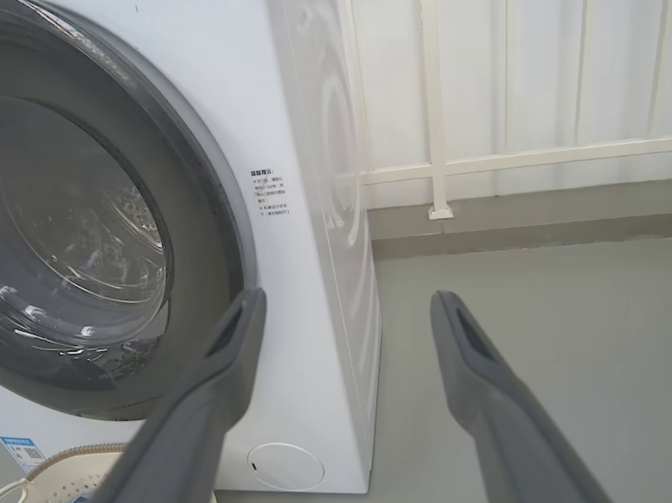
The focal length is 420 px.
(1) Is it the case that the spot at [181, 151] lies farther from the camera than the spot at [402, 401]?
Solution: no
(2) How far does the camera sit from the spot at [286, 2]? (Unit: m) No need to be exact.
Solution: Maybe 0.36 meters.
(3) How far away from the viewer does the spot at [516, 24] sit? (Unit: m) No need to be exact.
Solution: It's 1.03 meters away.
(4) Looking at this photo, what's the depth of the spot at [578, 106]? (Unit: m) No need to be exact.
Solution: The camera is 1.08 meters from the spot at [578, 106].
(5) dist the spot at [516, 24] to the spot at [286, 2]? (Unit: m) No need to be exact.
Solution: Around 0.89 meters.
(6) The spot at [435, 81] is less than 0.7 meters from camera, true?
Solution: no
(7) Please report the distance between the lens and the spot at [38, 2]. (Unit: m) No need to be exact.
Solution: Roughly 0.34 meters.
